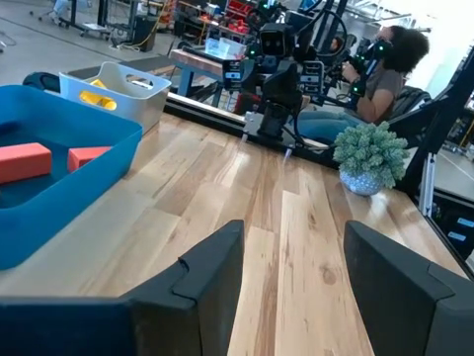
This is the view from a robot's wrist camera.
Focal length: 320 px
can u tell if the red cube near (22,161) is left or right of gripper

left

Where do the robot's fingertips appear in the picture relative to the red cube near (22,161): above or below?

below

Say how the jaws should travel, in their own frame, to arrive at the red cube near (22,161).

left by 11.3 inches, down by 1.8 inches, forward by 9.5 inches

